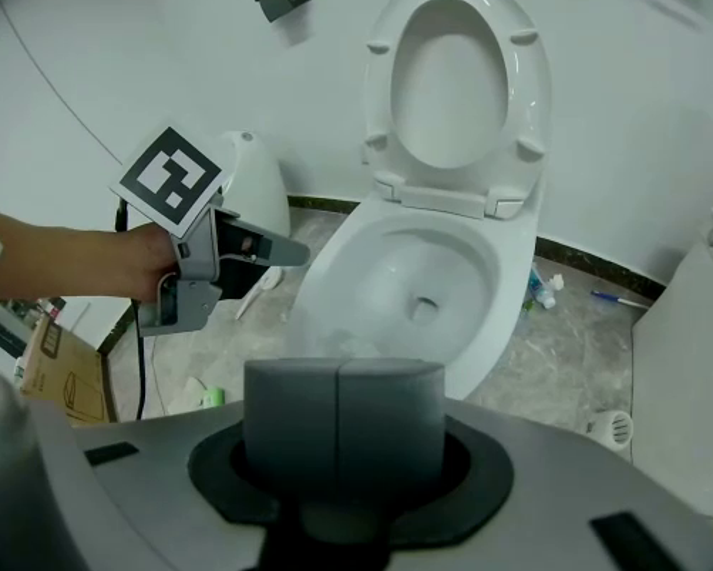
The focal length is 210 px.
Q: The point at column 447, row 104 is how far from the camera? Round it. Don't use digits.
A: Thirty-two centimetres
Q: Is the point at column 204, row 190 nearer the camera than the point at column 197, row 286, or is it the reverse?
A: The point at column 204, row 190
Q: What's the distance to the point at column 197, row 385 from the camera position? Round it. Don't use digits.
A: Seventy-two centimetres
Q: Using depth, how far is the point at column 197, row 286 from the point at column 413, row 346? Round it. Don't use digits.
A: Forty-eight centimetres
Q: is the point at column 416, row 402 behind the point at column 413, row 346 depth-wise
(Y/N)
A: N
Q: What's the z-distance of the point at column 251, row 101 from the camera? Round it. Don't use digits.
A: Eighty-six centimetres
